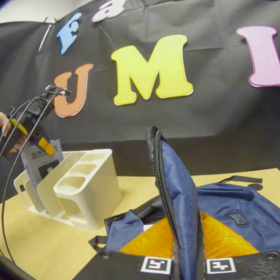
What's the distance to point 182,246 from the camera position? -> About 80 mm.
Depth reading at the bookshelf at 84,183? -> About 354 mm.
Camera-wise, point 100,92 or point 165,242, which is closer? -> Point 165,242.
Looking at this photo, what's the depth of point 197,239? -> About 87 mm.
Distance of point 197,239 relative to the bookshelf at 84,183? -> About 312 mm.
